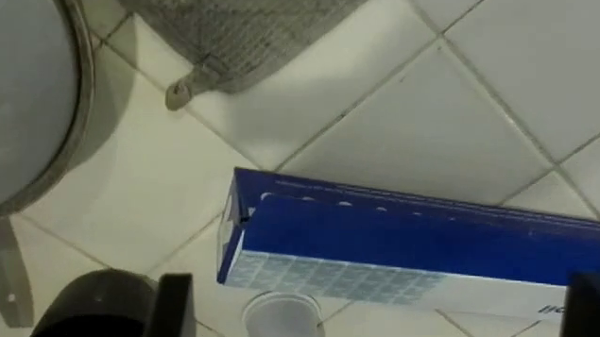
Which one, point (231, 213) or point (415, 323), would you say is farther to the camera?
point (415, 323)

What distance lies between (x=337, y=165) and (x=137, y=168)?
4.20 inches

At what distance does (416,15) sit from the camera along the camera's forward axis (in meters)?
0.332

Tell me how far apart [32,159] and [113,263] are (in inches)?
4.92

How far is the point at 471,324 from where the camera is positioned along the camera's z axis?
1.529 ft

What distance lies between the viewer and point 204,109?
346mm

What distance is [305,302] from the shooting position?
429 mm

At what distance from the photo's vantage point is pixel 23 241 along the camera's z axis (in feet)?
1.243

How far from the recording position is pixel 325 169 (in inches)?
14.80

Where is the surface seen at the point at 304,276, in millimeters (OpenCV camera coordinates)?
(2, 54, 342)

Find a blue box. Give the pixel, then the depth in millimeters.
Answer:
(475, 244), 368 millimeters

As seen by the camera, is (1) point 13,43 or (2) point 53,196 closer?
(1) point 13,43

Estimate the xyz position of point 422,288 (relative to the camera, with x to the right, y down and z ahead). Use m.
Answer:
(0.063, 0.062, 0.359)

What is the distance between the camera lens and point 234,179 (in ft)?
1.188

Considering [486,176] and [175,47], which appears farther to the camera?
[486,176]

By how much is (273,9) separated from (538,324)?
0.290 meters

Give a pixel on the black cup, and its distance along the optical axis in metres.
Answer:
[87, 319], 0.359 metres

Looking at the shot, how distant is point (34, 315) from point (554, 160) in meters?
0.318

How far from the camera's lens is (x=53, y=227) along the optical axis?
0.376 metres
